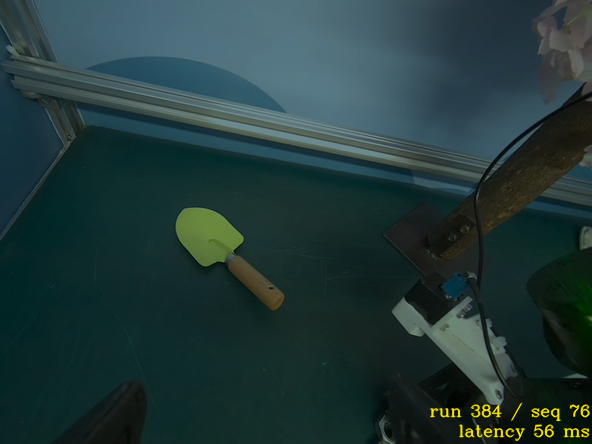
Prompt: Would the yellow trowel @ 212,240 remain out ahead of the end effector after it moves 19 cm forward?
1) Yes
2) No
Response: 1

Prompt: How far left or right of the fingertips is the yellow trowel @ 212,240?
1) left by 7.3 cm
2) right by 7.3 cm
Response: 1

